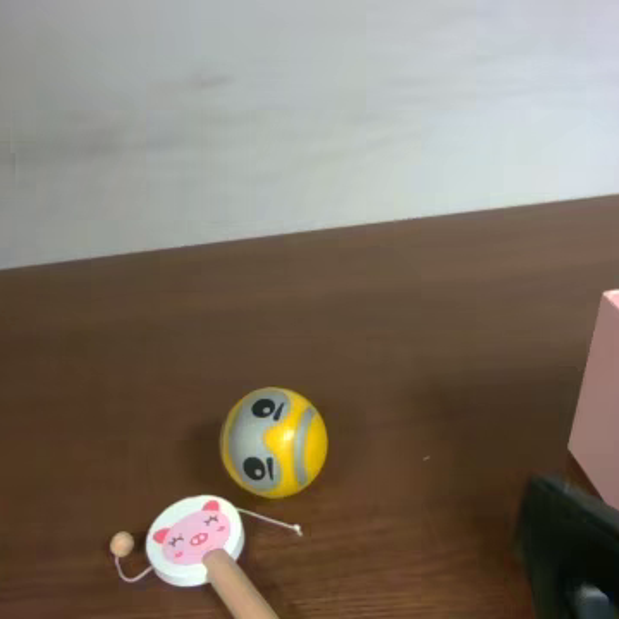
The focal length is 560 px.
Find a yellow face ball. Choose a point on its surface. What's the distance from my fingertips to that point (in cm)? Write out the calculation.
Where the fingertips would meet: at (253, 509), depth ≈ 9.5 cm
Yellow face ball: at (274, 442), depth ≈ 27.9 cm
Forward = object depth − fingertip depth = 27.9 − 9.5 = 18.4 cm
Right of the fingertips ≈ 0.9 cm
Down from the fingertips ≈ 3.2 cm
Total distance = √(forward² + right² + down²) = √(18.4² + 0.9² + 3.2²) = 18.7 cm
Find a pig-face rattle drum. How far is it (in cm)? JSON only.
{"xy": [196, 533], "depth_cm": 28.4}
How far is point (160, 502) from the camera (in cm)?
31.8
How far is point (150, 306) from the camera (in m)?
0.528
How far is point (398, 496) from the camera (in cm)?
30.2
